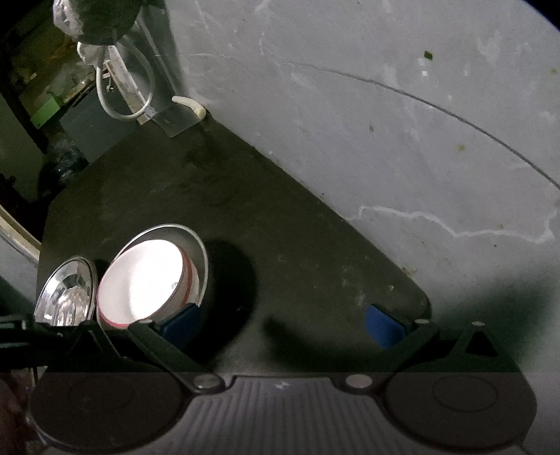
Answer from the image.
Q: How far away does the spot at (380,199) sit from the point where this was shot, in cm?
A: 18.5 centimeters
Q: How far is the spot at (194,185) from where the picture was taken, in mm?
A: 345 millimeters
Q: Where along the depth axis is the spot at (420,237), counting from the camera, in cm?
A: 16.7 centimeters
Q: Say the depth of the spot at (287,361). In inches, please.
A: 7.5 inches
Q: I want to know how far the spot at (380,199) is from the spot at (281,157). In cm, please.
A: 15.9 centimeters
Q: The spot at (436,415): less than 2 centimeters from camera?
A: No
